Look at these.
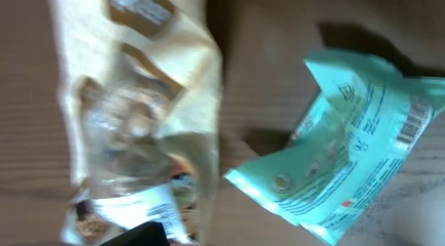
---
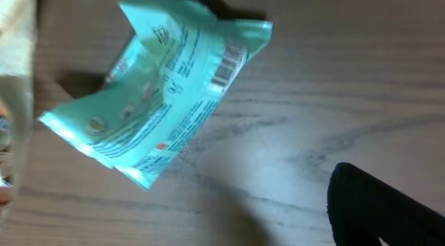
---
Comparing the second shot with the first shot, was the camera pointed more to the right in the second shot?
Yes

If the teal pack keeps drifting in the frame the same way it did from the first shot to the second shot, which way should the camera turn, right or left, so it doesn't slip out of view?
Left

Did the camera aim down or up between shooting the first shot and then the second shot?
Down

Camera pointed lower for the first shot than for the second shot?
No

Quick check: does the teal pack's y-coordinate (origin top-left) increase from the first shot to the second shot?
No

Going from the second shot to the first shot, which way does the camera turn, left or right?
Left

